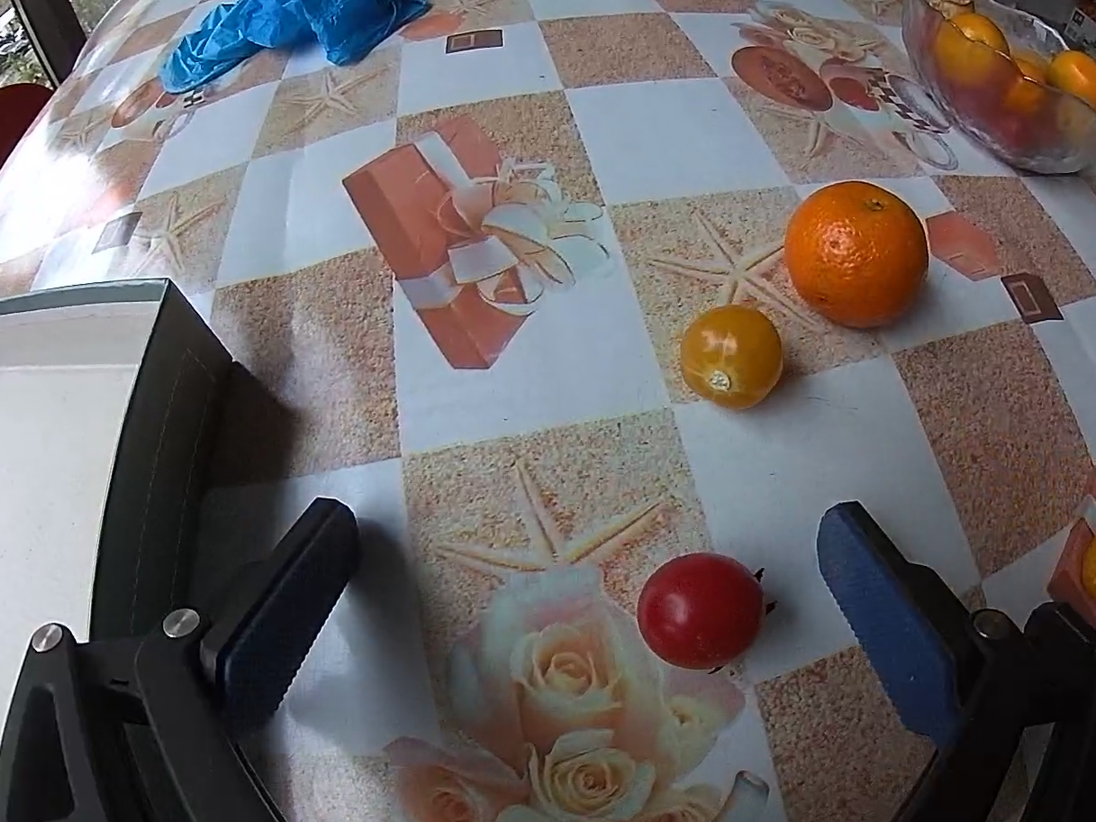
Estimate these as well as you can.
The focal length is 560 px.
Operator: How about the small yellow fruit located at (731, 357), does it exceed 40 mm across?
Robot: No
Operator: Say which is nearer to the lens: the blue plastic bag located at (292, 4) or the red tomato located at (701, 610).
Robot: It looks like the red tomato is nearer.
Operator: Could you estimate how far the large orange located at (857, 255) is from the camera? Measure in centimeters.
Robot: Maybe 11.9 cm.
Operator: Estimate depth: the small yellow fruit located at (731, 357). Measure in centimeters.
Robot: The depth is 11.4 cm.
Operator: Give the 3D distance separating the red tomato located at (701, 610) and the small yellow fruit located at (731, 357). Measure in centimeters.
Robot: It comes to 5.2 cm.
